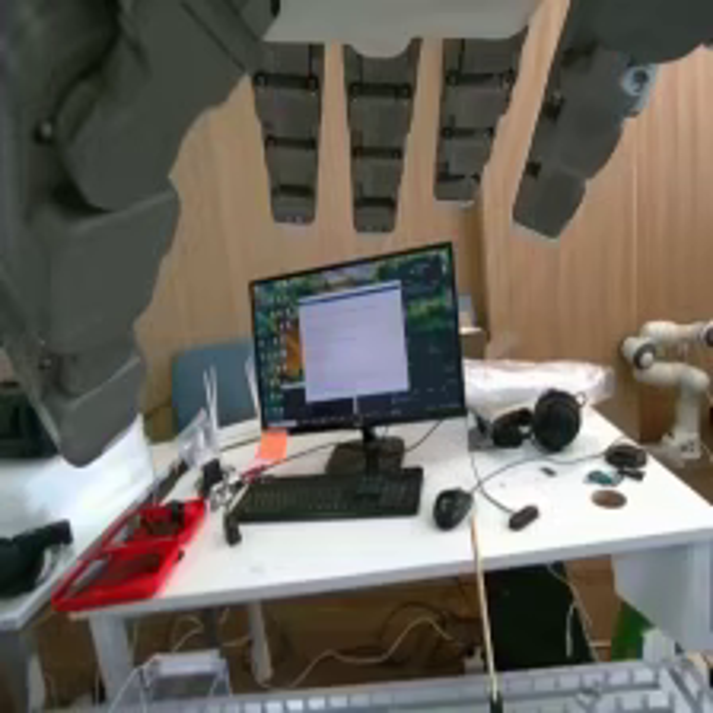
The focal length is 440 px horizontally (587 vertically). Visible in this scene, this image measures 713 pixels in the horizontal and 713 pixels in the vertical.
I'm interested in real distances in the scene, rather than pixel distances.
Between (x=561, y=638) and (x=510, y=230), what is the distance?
6.159 ft

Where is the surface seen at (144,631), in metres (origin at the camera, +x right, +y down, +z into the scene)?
(-0.954, 0.921, 1.908)

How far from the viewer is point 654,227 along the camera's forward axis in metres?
2.514

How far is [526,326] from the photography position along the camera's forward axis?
2570 mm

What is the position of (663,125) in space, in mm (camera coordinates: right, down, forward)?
(1717, -982, 2454)

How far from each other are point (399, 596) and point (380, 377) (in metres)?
1.186

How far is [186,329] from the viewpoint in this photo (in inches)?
113.01

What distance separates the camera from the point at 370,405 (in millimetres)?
1124

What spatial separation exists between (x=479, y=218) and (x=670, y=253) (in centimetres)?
112.1

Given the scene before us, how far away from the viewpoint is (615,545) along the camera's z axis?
0.735 meters

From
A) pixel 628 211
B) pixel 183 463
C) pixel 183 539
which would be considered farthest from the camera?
pixel 628 211

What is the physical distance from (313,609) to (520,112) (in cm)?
225.6

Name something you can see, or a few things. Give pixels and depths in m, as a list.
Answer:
- mouse (453, 507): 0.851 m
- lit monitor (358, 348): 1.128 m
- keyboard (332, 494): 1.004 m

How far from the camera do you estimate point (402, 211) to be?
268.8 cm

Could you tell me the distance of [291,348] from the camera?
3.844 ft

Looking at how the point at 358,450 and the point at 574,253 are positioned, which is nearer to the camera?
the point at 358,450

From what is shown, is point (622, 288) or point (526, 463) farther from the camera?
point (622, 288)

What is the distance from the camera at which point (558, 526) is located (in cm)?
78.9
